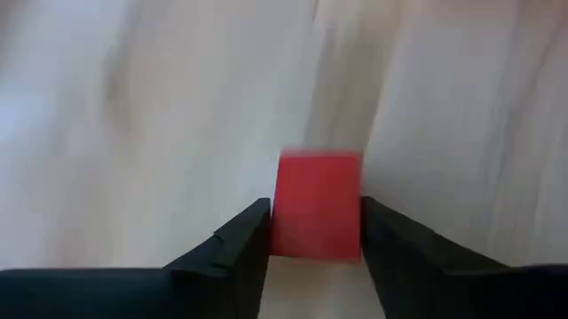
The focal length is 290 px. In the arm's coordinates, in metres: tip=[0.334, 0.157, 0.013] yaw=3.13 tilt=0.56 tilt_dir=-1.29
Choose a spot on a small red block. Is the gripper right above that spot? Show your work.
Small red block: at (317, 190)
Where the gripper would land: (313, 211)
Gap right in the picture: about 0.003 m
Gap up in the picture: about 0.008 m
Picture right, in the arm's axes = (cos(yaw), sin(yaw)) = (cos(3.13), sin(3.13)) = (-1.000, 0.012)
Picture up, in the arm's axes = (-sin(yaw), cos(yaw)) = (-0.012, -1.000)
Move = gap right * picture right + gap up * picture up = 0.003 * (-1.000, 0.012) + 0.008 * (-0.012, -1.000) = (-0.003, -0.008) m
New position = tip + move = (0.334, 0.157) + (-0.003, -0.008) = (0.331, 0.149) m
Distance to move = sqrt((-0.003)^2 + (-0.008)^2) = 0.009 m
Lined up (within 0.02 m)? 0.009 < 0.02, so yes
